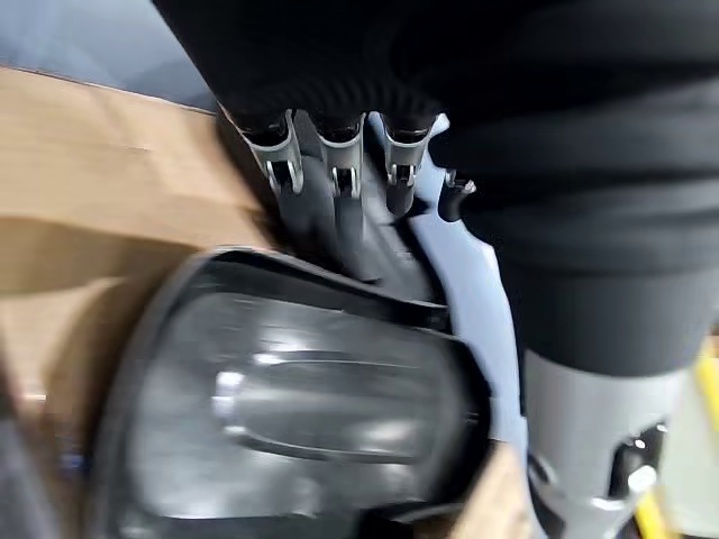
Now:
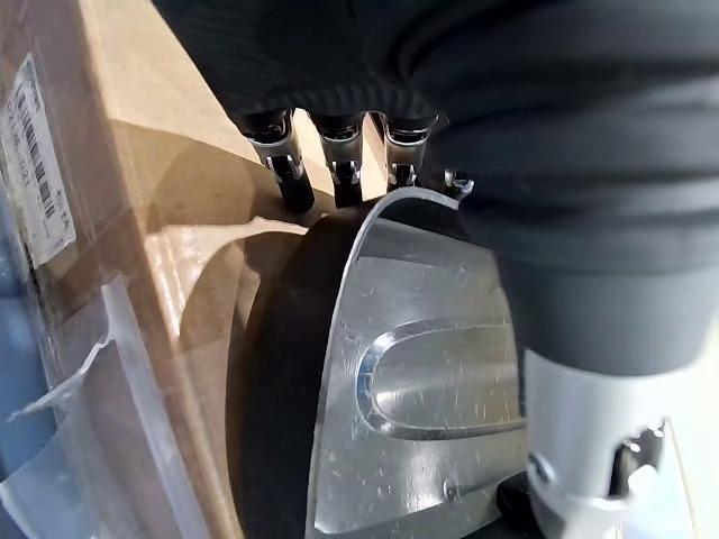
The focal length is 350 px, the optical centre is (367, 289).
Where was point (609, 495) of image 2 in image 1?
on the gripper
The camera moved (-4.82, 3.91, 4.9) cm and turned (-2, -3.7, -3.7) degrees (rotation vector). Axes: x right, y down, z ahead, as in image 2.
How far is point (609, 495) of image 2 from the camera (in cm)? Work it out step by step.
In image 1: it moves with the camera, so can't triangulate
Depth by eye ≈ 6.9 cm
